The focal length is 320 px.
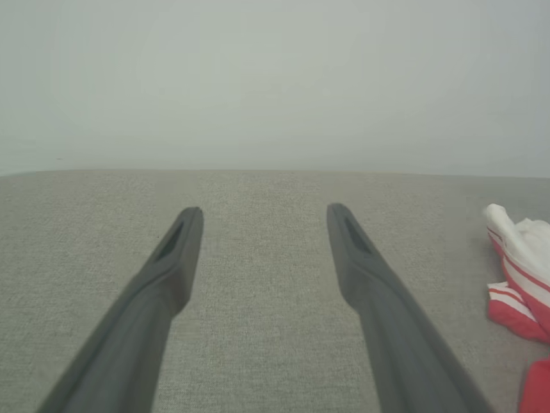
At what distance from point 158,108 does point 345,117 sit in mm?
361

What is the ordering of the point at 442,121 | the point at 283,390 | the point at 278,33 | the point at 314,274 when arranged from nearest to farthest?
1. the point at 283,390
2. the point at 314,274
3. the point at 278,33
4. the point at 442,121

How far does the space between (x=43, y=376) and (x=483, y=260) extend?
0.38 m

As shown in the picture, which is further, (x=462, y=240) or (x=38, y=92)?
(x=38, y=92)

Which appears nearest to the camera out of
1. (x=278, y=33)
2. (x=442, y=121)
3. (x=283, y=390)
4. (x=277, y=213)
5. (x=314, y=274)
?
(x=283, y=390)

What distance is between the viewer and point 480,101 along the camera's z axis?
0.61 m

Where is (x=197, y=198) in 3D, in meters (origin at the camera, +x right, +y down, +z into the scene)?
(-0.095, -0.010, 0.386)

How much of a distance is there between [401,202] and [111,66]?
53.1 cm

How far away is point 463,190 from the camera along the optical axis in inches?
17.02

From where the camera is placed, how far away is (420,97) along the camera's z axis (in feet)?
1.96

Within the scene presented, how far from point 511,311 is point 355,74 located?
1.525 ft

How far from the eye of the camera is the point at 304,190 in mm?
412

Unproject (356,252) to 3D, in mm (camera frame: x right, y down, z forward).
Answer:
(22, 12, 85)

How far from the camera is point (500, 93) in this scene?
602mm

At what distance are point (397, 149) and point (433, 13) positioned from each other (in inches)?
10.12

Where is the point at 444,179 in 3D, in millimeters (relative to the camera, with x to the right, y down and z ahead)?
(254, -41, 462)

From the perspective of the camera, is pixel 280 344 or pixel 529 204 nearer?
pixel 280 344

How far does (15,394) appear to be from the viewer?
0.19 m

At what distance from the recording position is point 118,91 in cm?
56.4

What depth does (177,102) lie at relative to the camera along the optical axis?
580 mm

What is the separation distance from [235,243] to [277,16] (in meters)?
0.41

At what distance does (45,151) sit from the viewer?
2.035 ft
